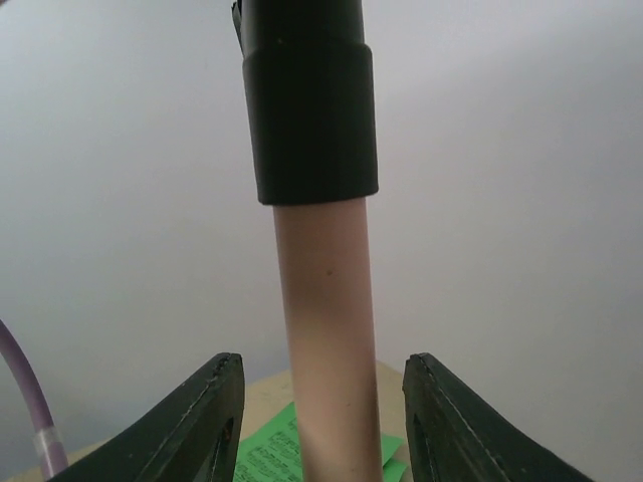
Is the spot at (308, 132) more remote from the camera than the spot at (410, 260)? (yes/no)
No.

Could you estimate how far the spot at (114, 277) is from the camera? Tell me briefly.
The spot at (114, 277) has a depth from the camera of 64.9 cm.

Point to the upright pink tube, then give the depth in centimetres.
(327, 341), 7.7 cm

